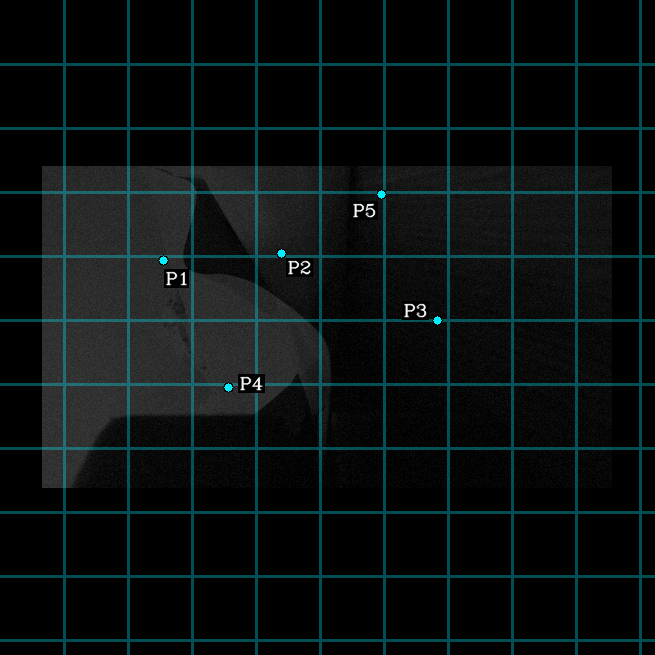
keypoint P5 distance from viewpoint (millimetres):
84
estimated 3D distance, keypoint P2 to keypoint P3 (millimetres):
58
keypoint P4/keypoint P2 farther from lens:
keypoint P4
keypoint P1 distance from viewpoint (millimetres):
632
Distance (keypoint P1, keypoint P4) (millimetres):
564
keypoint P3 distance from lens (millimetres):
75
